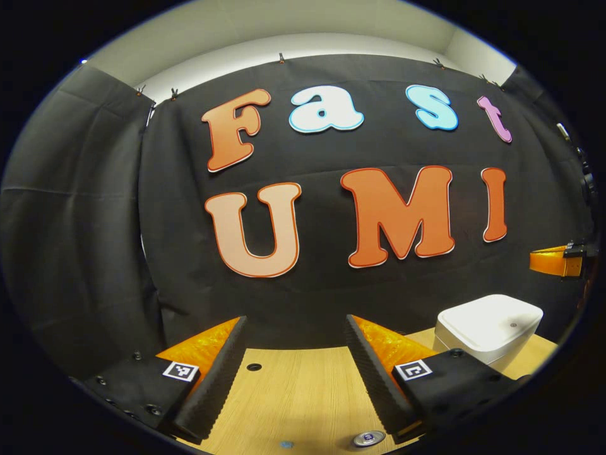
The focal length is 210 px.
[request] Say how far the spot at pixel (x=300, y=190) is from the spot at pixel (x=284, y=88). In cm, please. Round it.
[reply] I'd say 46 centimetres.
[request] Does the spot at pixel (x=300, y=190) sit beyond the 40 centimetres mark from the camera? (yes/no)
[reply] Yes
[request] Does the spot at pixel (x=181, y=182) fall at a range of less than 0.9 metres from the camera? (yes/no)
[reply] Yes
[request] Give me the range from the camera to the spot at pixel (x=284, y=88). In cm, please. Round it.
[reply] The depth is 56 centimetres.
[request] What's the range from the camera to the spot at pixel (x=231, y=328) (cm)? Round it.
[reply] I'd say 12 centimetres.
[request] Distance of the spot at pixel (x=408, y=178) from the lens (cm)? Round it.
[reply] I'd say 51 centimetres.
